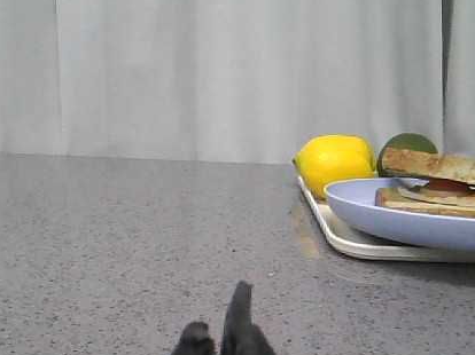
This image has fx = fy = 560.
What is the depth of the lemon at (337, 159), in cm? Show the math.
Actual size: about 8.5 cm
Opposite edges: (302, 178), (369, 144)
Apparent size = sqrt((369 - 302)^2 + (178 - 144)^2) = 75 px
Depth = focal length * actual size / apparent size = 560 * 8.5 / 75 = 63.5 cm
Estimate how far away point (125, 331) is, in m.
0.331
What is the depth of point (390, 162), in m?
0.474
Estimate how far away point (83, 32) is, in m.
0.711
